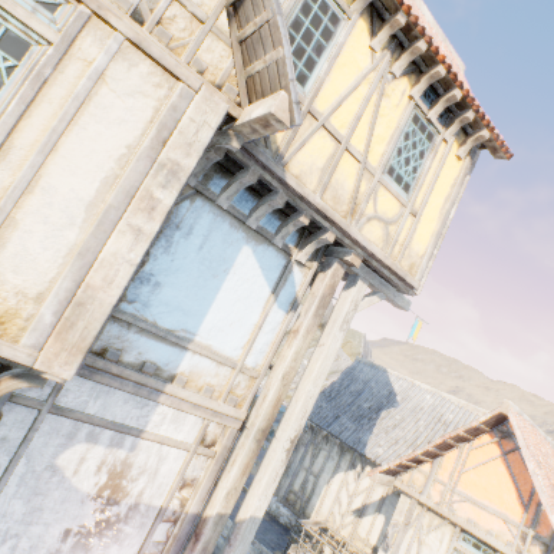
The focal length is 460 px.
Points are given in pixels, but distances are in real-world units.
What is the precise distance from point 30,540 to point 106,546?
0.90 m

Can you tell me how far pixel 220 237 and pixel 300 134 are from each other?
1706 mm

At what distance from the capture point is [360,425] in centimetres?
1644

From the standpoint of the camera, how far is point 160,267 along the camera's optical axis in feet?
18.8

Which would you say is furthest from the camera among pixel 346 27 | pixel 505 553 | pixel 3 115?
pixel 505 553

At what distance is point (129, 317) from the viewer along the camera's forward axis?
219 inches

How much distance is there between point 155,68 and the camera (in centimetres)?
427

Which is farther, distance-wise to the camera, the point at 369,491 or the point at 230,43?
the point at 369,491

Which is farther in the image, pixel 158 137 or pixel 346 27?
pixel 346 27

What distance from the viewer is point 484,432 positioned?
11309mm

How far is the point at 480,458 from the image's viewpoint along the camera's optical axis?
11.2 m

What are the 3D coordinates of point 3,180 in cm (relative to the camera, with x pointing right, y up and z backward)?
(-217, 79, -381)

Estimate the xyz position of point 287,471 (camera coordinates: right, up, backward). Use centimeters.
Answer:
(49, -742, -1794)

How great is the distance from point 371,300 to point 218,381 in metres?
2.88

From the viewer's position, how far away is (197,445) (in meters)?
6.34

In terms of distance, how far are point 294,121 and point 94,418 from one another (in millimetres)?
4035

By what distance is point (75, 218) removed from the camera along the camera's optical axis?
4.09 metres

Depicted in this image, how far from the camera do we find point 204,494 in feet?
21.4

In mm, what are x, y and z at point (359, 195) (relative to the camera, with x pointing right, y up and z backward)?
(1225, 1193, -6587)

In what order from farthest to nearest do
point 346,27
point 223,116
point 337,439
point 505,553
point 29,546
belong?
point 337,439
point 505,553
point 346,27
point 29,546
point 223,116

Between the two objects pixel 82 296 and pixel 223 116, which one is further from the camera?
pixel 223 116

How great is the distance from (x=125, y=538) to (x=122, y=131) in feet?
16.2

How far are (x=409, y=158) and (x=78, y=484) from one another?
630cm
